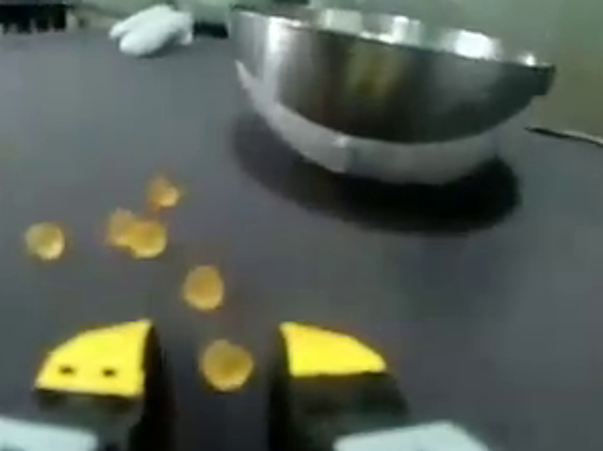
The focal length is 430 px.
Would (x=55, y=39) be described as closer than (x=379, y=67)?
No

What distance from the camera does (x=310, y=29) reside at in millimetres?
158

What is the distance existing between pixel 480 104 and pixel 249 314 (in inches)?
4.94

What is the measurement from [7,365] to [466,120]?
19.6 centimetres

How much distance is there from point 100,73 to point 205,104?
15.2cm

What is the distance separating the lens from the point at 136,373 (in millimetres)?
85

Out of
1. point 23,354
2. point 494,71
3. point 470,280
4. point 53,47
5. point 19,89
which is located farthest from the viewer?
point 53,47

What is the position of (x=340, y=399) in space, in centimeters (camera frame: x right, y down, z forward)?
(0.9, 3.6, 8.3)

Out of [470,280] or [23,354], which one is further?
[470,280]

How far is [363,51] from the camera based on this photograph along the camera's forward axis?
0.15 m

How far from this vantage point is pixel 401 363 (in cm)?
14.1

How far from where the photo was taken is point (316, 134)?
201 mm

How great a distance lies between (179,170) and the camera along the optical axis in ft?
0.77

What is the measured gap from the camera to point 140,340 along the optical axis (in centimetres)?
10.0

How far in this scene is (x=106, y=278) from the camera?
0.15 metres

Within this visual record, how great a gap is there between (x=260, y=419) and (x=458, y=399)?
0.07 meters

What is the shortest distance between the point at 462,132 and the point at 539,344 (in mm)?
98

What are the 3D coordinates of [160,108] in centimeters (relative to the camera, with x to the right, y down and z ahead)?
(-11.4, -9.4, 32.2)

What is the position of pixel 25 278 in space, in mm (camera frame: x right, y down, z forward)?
(-104, 26, 139)

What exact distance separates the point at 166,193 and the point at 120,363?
0.14 m

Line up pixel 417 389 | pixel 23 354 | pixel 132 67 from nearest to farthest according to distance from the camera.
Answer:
pixel 23 354
pixel 417 389
pixel 132 67

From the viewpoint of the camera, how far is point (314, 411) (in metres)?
0.08
